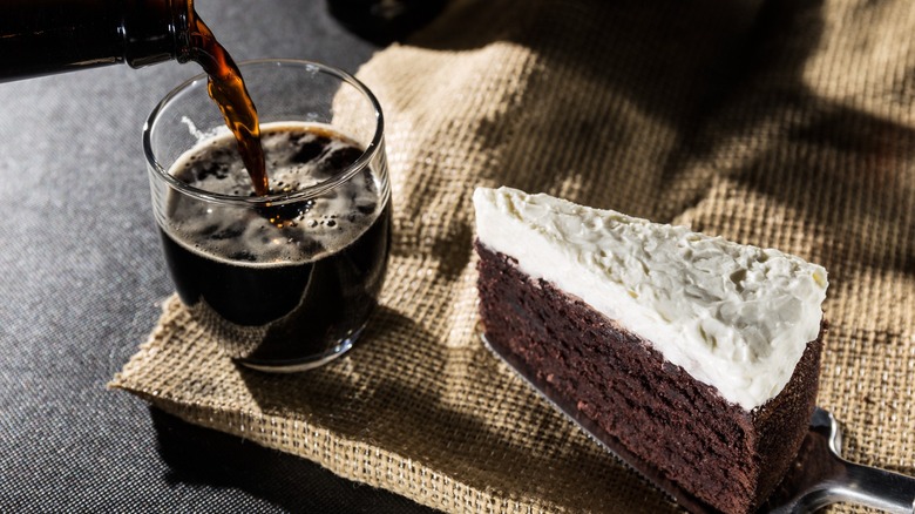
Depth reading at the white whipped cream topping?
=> 45.9 centimetres
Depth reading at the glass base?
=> 52.8 centimetres
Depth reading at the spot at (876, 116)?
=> 63.7 centimetres
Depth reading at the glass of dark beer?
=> 48.3 centimetres
